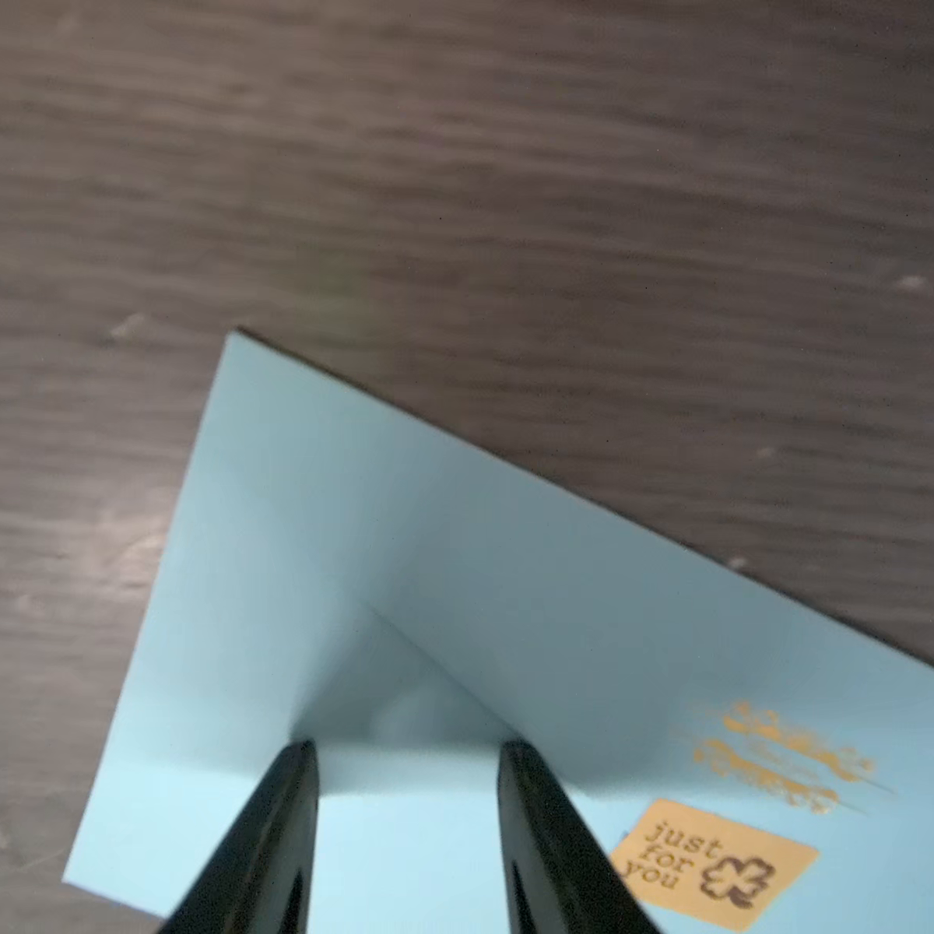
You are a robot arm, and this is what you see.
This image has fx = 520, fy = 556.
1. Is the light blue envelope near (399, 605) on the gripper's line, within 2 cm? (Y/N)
N
